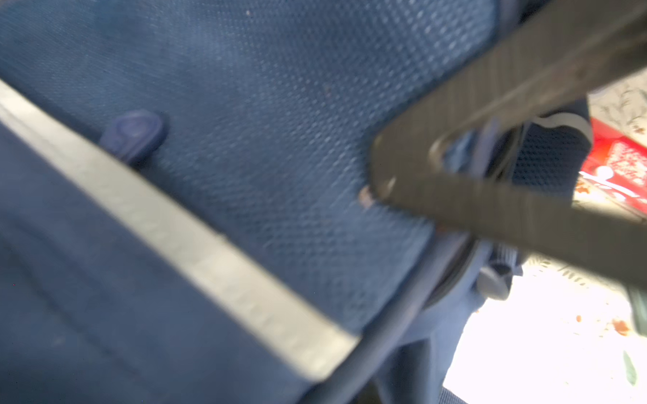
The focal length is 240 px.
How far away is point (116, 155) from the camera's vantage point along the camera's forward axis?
0.203 feet

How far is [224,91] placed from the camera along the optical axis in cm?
6.4

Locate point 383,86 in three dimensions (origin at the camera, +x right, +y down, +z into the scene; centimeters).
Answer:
(1.3, -2.4, 5.3)

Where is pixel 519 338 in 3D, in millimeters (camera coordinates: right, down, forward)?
(148, 96, 177)

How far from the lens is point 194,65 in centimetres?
7.3

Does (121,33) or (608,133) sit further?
(608,133)

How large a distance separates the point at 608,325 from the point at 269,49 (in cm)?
29.2

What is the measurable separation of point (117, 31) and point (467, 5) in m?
0.109

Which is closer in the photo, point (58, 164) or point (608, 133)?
point (58, 164)

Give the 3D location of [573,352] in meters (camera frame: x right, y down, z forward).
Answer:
(0.187, 0.105, 0.174)

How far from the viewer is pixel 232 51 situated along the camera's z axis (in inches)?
2.67

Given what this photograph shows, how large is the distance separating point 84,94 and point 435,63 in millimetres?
101

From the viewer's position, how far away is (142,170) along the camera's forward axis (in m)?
0.063

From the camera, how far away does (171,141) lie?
6.4cm

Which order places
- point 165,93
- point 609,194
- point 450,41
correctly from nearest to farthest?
point 450,41
point 165,93
point 609,194

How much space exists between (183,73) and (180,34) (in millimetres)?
14

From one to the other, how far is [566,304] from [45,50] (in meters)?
0.332

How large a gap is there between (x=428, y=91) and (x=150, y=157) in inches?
2.66

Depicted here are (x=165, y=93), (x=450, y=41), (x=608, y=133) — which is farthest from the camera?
(x=608, y=133)

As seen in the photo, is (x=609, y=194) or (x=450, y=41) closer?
(x=450, y=41)

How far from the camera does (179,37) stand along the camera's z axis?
0.253 feet

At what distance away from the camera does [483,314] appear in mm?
182

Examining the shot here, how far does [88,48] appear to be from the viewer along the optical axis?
8.7 cm
